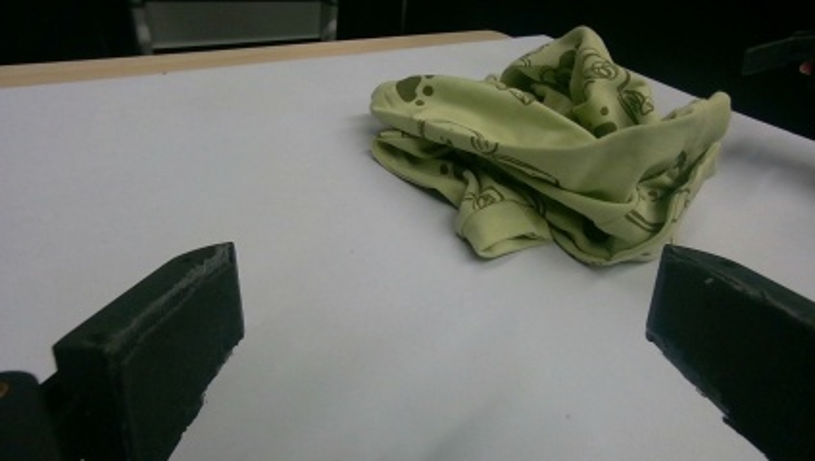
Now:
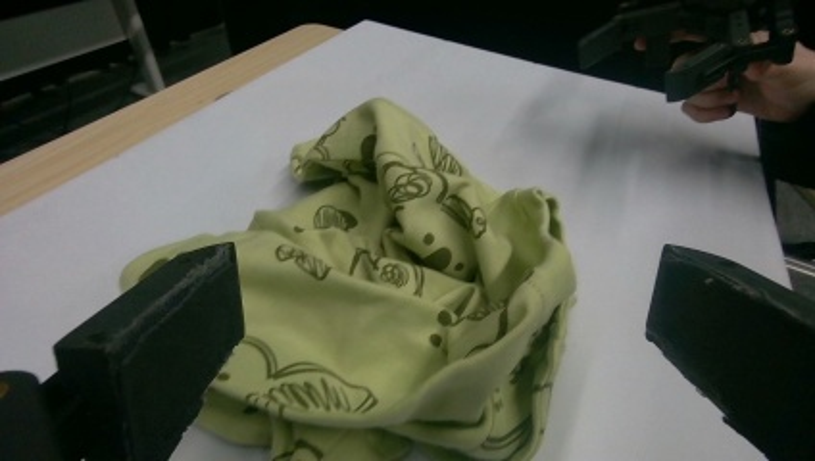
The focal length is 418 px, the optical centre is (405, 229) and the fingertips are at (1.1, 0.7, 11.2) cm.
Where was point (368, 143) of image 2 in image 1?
[566, 55]
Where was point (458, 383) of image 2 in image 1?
[627, 144]
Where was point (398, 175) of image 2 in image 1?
[595, 61]
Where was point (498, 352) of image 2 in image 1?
[666, 125]
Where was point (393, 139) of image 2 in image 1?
[594, 43]
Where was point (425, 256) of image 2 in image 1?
[595, 126]
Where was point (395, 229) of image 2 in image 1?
[577, 105]
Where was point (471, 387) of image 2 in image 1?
[635, 153]
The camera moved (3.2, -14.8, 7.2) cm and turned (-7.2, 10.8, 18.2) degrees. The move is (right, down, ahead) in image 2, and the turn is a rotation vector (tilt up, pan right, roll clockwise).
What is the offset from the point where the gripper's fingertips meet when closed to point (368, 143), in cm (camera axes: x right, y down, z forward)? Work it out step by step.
Match in image 1: (566, 55)
Lens distortion: small
Corrected for the turn = (566, 55) rotated by (7.2, -10.8, -18.2) degrees = (419, -32)
Shift in y = -32 - 143 = -175 px
Pixels from centre = -32 - 229 = -261 px
Depth = (focal length * move down - pixels from centre * move ahead) / shift = (418 * (-14.8) - (-261) * 7.2) / (-175) = (-6186.4 - (-1879.2)) / (-175) = -4307.2 / (-175) = 24.6 cm
Right of the camera = (x - centre x) * depth / focal length = (368 - 405) * 24.6 / 418 = -2.2 cm
Down from the camera = (y - centre y) * depth / focal length = (143 - 229) * 24.6 / 418 = -5.1 cm
From the fingertips = (right, down, depth) - fingertips = (-2.2, -5.1, 24.6) - (1.1, 0.7, 11.2) = (-3.3, -5.8, 13.4) cm
Between the fingers? no
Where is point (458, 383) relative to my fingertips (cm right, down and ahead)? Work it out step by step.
Match in image 1: (627, 144)
Lens distortion: small
Corrected for the turn = (627, 144) rotated by (7.2, -10.8, -18.2) degrees = (499, 44)
Shift in y = 44 - 383 = -339 px
Pixels from centre = 44 - 229 = -185 px
Depth = (focal length * move down - pixels from centre * move ahead) / shift = (418 * (-14.8) - (-185) * 7.2) / (-339) = (-6186.4 - (-1332)) / (-339) = -4854.4 / (-339) = 14.3 cm
Right of the camera = (x - centre x) * depth / focal length = (458 - 405) * 14.3 / 418 = 1.8 cm
Down from the camera = (y - centre y) * depth / focal length = (383 - 229) * 14.3 / 418 = 5.3 cm
From the fingertips = (right, down, depth) - fingertips = (1.8, 5.3, 14.3) - (1.1, 0.7, 11.2) = (0.7, 4.6, 3.1) cm
Between the fingers? no
